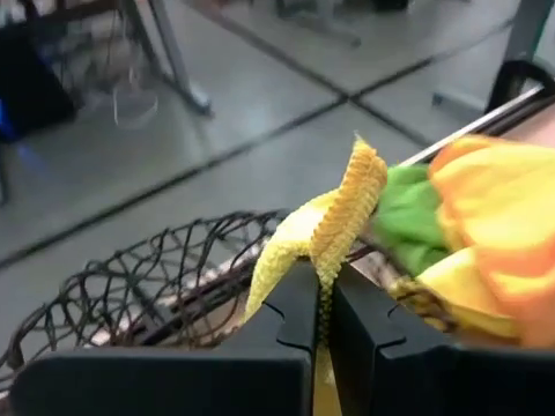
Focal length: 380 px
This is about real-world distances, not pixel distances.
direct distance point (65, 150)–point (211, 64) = 1.19 metres
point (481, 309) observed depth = 0.27 metres
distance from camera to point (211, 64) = 2.80 metres
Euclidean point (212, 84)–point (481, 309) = 2.56 metres
